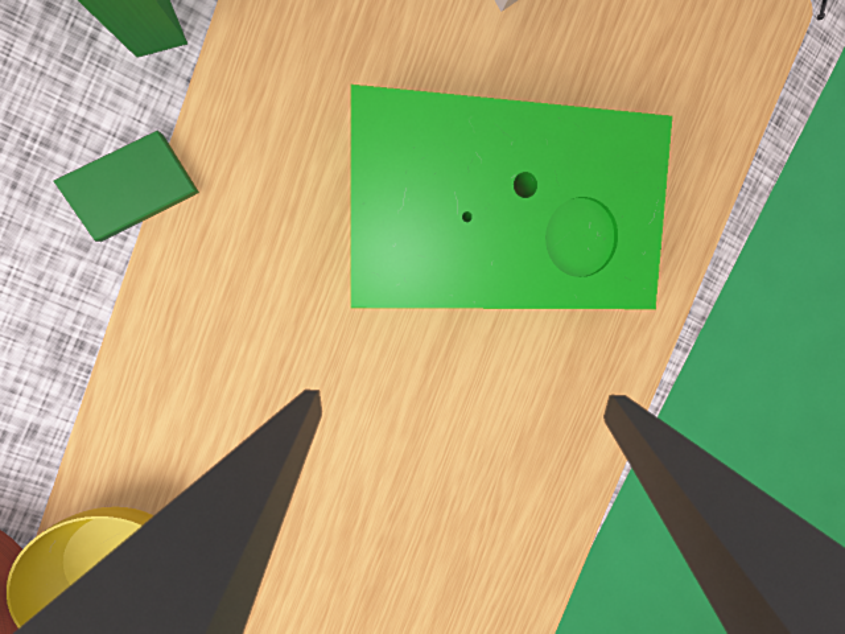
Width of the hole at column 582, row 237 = 0.050 meters
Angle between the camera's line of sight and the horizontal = 79°
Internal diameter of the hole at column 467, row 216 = 0.006 meters
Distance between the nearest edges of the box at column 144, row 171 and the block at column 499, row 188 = 0.096 meters
